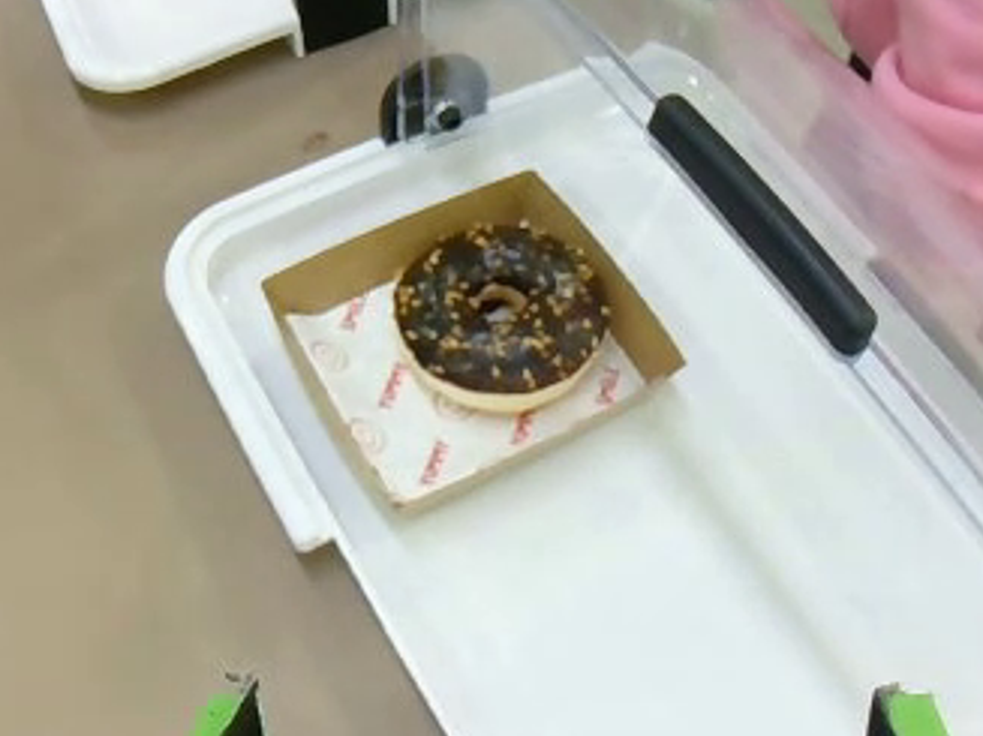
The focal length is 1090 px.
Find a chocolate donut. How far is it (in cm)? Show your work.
Pixel: (500, 304)
Opposite edges: (413, 357), (594, 276)
Size in the image = √((594 − 413)² + (357 − 276)²) = 198 px
Real size ≈ 8.9 cm
Depth = focal length × real size / size in the image = 1090 × 8.9 / 198 = 49.0 cm
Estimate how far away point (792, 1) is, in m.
1.984
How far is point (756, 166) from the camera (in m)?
0.309
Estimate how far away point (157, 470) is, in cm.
45.9
